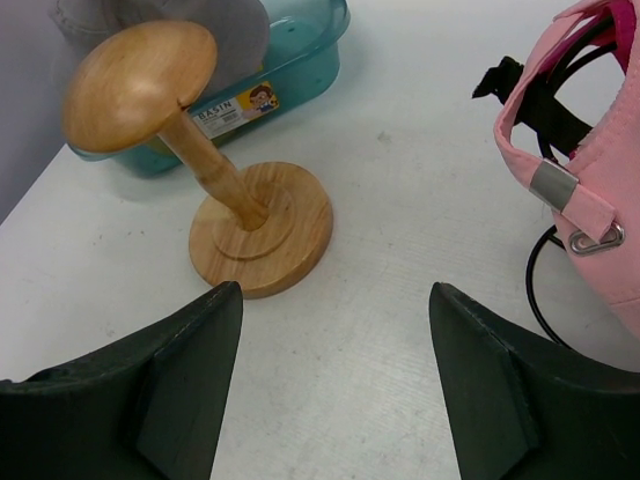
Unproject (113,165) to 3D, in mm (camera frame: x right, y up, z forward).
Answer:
(-281, 101, 625)

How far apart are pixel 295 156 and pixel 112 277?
0.249 metres

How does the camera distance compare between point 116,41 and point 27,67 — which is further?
point 27,67

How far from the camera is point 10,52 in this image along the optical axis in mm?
637

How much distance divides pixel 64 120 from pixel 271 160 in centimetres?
25.5

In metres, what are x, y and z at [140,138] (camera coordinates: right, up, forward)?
(-0.112, 0.064, 0.286)

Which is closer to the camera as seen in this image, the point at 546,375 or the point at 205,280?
the point at 546,375

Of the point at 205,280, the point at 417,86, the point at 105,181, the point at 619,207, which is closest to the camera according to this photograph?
the point at 619,207

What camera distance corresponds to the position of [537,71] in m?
0.219

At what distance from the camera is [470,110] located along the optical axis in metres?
0.478

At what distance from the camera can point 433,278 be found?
1.316ft

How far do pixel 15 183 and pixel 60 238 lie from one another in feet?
0.592

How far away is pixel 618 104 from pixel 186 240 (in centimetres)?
43.6

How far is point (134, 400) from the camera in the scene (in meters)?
0.075

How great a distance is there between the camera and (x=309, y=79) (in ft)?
1.707

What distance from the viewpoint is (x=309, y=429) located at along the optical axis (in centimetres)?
37.2

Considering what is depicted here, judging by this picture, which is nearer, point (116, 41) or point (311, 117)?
point (116, 41)

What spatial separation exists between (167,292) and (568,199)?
406mm

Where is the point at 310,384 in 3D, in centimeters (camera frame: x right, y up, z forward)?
(-0.8, -12.3, 39.0)

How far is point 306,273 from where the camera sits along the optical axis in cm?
44.2

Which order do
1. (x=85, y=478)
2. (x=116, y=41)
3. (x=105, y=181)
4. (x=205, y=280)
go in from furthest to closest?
1. (x=105, y=181)
2. (x=205, y=280)
3. (x=116, y=41)
4. (x=85, y=478)

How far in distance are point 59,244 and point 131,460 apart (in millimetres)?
588

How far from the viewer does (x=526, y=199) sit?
16.06 inches
